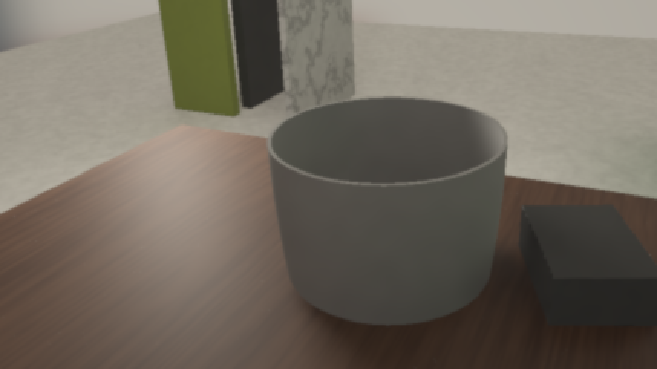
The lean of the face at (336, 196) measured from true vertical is 1 degree.
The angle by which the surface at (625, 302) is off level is 90 degrees.
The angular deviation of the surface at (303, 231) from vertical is 3 degrees.
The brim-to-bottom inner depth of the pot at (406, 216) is 0.13 m.
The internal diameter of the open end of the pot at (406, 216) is 0.21 m.
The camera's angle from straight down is 64 degrees.
